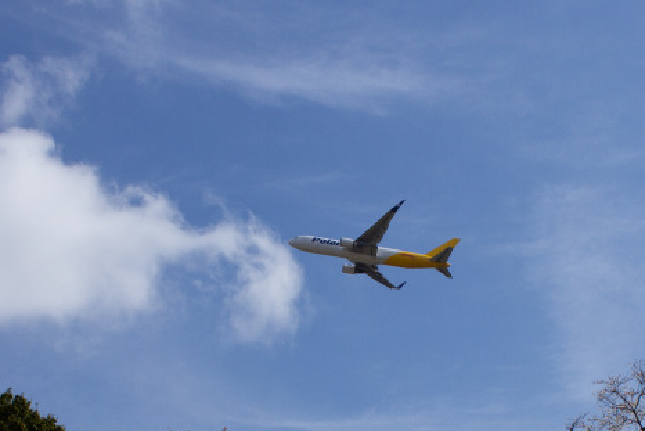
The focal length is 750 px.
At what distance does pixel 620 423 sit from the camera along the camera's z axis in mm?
26712

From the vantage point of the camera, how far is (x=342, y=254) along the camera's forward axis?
5116 cm

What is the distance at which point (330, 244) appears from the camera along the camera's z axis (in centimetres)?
5177

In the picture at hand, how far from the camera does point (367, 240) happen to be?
4946 cm

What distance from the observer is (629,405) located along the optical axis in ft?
86.6
